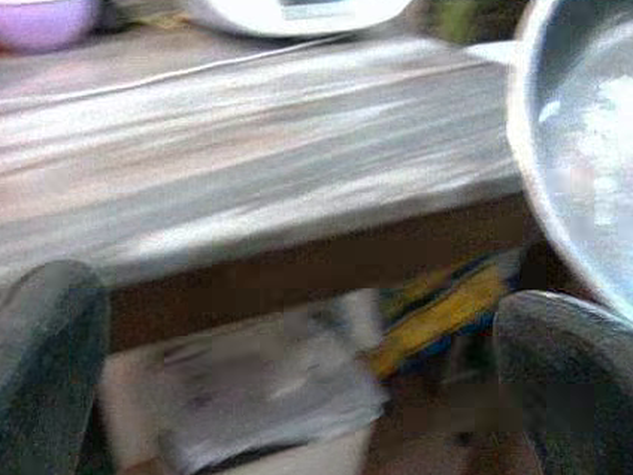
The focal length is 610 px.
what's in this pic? A blurry view of a grey, streaky wooden-looking surface with a round metallic-looking bowl or pan at the right, part of a purple object and a white object at the top, whitish and yellow items below the edge, and dark gripper fingers at both sides.
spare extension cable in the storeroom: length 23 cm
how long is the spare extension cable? The spare extension cable is 23 cm long.
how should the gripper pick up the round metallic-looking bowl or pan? Pinch it gently by the rim and keep it level in case there's something in it.
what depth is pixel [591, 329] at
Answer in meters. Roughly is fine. ~0.08 m
